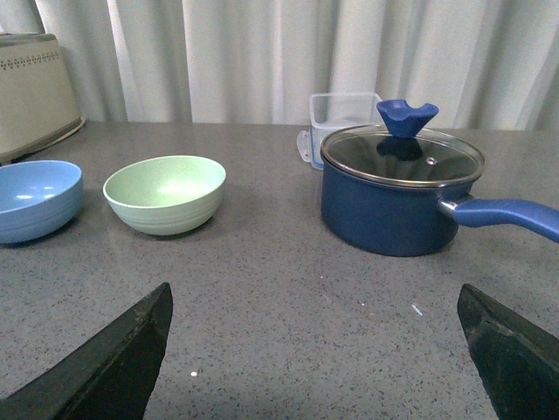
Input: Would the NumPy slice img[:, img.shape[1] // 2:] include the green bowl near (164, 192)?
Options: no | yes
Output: no
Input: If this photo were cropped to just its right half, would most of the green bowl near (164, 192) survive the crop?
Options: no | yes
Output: no
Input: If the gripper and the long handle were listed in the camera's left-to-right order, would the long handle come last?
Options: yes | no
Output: yes
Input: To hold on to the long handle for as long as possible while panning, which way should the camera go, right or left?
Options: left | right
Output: right
